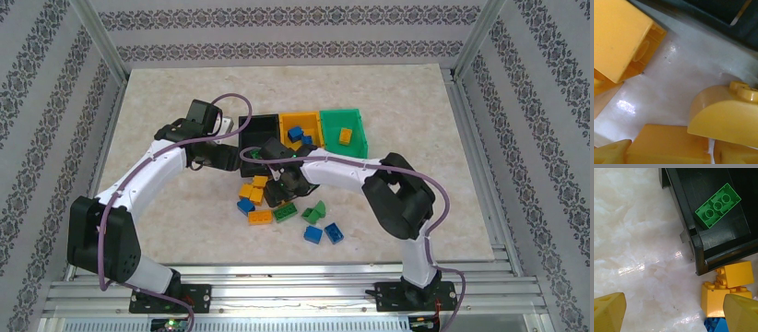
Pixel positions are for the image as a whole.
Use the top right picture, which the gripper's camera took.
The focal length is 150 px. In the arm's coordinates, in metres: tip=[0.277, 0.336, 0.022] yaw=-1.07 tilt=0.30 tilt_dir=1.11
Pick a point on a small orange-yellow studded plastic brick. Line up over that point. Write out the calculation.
Small orange-yellow studded plastic brick: at (664, 138)
Going straight down, the gripper lands at: (673, 147)
Gap right in the picture ~ -0.004 m
Gap up in the picture ~ 0.009 m
Picture right, in the arm's axes = (cos(yaw), sin(yaw)) = (cos(-1.07), sin(-1.07)) = (0.480, -0.877)
Picture up, in the arm's axes = (-sin(yaw), cos(yaw)) = (0.877, 0.480)
Move = gap right * picture right + gap up * picture up = -0.004 * (0.480, -0.877) + 0.009 * (0.877, 0.480) = (0.006, 0.008) m
Target = tip + move = (0.277, 0.336) + (0.006, 0.008) = (0.283, 0.344) m
Distance to move = sqrt(0.006**2 + 0.008**2) = 0.010 m
Already lined up (within 0.02 m)? 0.010 < 0.02, so yes
